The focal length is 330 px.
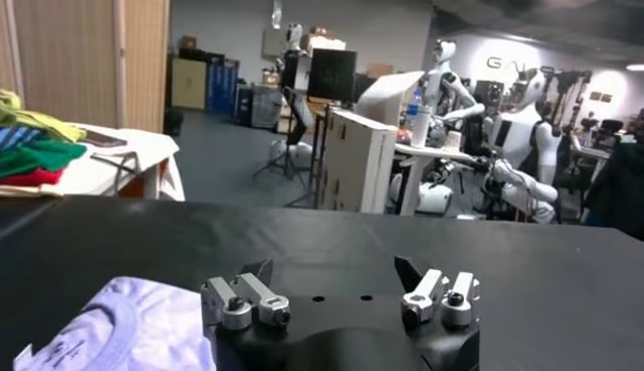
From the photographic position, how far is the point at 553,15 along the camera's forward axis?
561.6 cm

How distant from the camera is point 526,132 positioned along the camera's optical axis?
1860mm

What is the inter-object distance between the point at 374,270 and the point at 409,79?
2300 millimetres

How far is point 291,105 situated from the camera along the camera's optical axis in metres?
3.618

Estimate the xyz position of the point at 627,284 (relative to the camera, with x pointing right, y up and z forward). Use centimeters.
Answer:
(49.7, -15.9, 53.4)

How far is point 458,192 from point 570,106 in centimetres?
181.8

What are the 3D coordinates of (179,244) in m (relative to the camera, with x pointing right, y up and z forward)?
(-0.198, -0.080, 0.456)

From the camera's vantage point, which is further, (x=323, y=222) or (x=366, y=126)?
(x=366, y=126)

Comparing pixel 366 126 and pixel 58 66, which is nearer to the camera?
pixel 366 126

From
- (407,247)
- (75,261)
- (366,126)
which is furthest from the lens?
(366,126)

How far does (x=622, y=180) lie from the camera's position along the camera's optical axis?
228.8 centimetres

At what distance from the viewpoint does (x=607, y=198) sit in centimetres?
236.3

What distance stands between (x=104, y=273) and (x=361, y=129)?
1212 millimetres

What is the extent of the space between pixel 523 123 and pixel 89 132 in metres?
2.042

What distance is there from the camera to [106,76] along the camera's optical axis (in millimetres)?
1778

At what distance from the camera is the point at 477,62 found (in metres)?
6.133

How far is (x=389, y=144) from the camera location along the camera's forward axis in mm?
1373

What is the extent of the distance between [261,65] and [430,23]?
3289 mm

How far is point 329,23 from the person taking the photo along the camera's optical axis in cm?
618.5

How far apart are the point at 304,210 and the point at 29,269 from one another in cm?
39.5

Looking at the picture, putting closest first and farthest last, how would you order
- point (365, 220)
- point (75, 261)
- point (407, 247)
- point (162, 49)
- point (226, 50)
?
1. point (75, 261)
2. point (407, 247)
3. point (365, 220)
4. point (162, 49)
5. point (226, 50)

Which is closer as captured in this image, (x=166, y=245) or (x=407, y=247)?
(x=166, y=245)

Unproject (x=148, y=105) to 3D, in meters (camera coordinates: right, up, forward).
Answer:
(-1.150, 0.535, 2.173)
